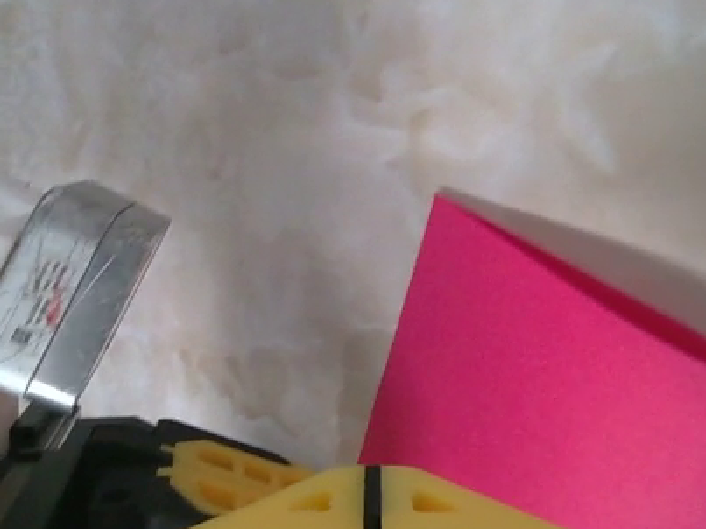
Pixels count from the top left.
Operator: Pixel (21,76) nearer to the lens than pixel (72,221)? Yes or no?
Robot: No.
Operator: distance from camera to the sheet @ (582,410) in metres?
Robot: 0.140
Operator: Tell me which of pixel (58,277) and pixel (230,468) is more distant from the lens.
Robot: pixel (230,468)
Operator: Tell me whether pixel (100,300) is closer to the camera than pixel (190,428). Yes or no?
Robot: Yes.
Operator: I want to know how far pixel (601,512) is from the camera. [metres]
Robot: 0.137
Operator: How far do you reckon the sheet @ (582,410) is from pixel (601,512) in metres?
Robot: 0.020
